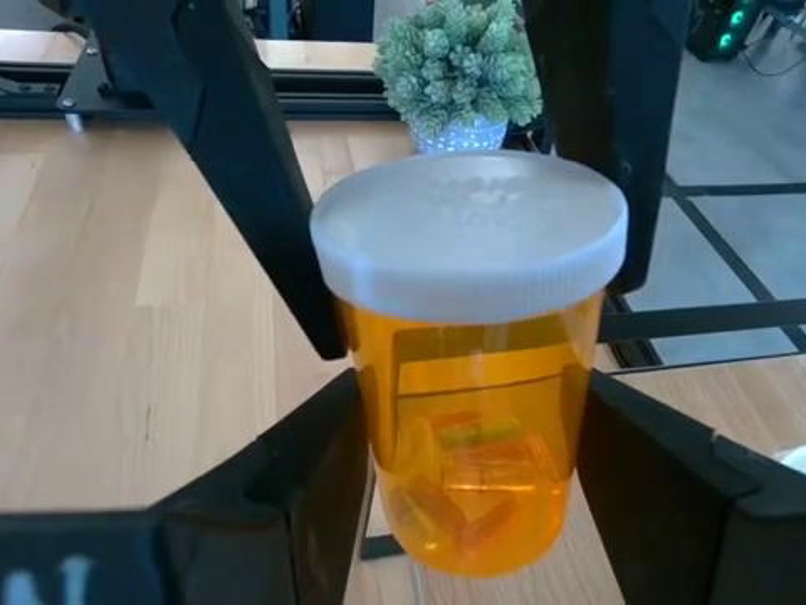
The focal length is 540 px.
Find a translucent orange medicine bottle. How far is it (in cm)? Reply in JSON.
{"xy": [471, 241], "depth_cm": 7.7}
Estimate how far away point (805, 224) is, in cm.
203.9
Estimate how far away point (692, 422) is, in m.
0.08
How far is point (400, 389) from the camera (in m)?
0.08
